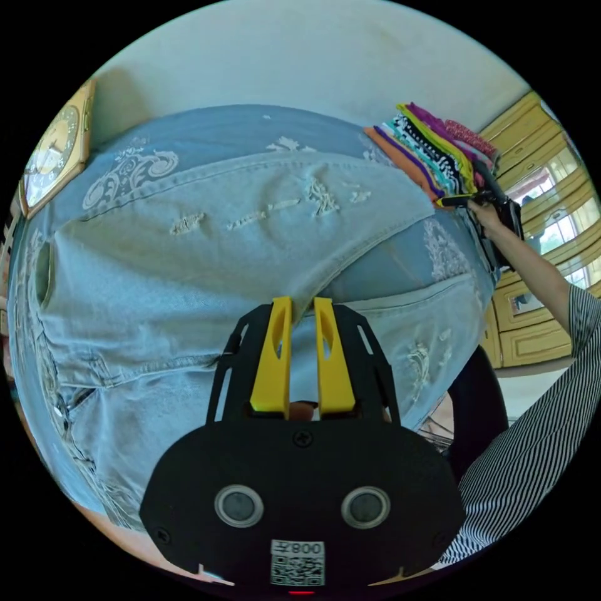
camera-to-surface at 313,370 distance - 20cm
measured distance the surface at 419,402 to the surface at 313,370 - 22cm
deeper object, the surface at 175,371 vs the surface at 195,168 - The surface at 195,168
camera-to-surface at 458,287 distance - 38cm
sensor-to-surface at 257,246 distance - 22cm
